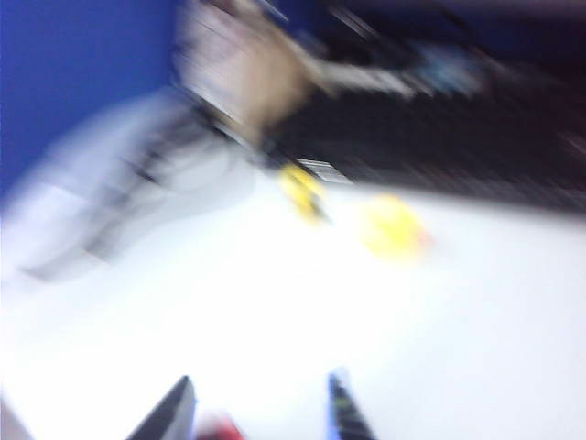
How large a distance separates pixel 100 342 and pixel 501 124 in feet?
1.262

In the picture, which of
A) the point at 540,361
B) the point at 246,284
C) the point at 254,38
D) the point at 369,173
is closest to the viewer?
the point at 540,361

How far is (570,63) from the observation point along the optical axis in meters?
0.411

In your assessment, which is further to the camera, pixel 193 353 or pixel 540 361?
pixel 193 353

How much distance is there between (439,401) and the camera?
25.5cm

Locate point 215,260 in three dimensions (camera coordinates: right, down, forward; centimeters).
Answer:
(-7.5, 3.8, 37.7)

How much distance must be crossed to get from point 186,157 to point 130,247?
14.5cm

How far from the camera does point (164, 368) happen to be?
0.309 meters

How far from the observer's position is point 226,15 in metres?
0.460

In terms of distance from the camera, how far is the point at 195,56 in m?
0.512

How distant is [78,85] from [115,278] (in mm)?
226

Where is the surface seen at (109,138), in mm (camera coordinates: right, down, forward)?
(-221, -94, 490)

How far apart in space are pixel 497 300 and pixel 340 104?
0.254 m

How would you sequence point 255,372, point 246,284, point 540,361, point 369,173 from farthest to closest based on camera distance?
point 369,173, point 246,284, point 255,372, point 540,361

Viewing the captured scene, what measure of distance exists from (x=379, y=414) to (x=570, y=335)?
0.133m

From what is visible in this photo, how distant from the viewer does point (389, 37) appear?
48.1cm

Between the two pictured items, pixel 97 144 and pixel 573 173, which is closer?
pixel 573 173

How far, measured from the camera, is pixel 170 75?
532 mm

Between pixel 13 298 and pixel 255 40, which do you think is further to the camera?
pixel 255 40

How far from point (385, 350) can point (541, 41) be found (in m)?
0.365

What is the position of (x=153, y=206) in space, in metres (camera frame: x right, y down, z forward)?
(-0.158, -0.013, 0.454)

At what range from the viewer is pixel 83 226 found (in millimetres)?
431

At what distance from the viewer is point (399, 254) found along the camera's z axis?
34.1cm
